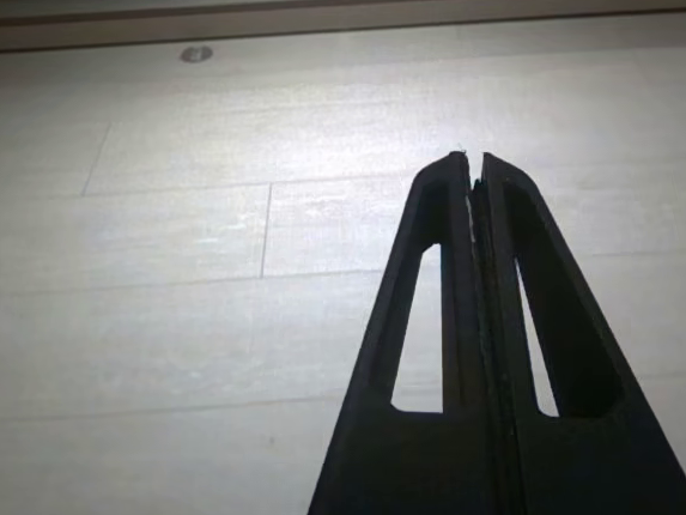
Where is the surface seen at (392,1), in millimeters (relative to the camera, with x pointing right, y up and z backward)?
(95, 486, -1445)

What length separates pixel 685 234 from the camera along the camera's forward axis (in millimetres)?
1039

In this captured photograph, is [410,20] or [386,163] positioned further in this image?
[410,20]

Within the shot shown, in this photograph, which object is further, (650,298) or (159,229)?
(159,229)

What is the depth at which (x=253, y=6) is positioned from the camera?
4.787ft

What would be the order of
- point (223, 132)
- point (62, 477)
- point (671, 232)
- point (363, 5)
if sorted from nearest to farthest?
1. point (62, 477)
2. point (671, 232)
3. point (223, 132)
4. point (363, 5)

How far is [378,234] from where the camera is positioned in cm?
108.0

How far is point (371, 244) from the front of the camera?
106.8 cm

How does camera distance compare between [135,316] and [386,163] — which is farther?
[386,163]

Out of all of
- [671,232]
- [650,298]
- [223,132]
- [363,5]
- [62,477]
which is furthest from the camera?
[363,5]

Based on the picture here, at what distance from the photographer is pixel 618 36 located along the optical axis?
55.38 inches

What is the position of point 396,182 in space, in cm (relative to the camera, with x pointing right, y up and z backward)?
(8.2, 11.3, -114.6)

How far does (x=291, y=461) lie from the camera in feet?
2.807

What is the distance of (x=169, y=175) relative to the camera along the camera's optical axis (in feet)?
4.006

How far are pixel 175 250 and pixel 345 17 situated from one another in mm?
627

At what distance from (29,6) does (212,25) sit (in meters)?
0.352

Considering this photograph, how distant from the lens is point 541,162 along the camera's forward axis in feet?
3.820

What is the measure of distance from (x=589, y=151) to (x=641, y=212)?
0.497ft

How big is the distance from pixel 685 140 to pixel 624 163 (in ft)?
0.389

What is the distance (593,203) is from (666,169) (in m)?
0.142

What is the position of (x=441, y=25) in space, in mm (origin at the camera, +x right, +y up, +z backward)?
(193, 452, -1481)

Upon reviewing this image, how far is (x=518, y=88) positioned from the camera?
1312mm

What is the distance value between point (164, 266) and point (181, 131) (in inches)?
12.32
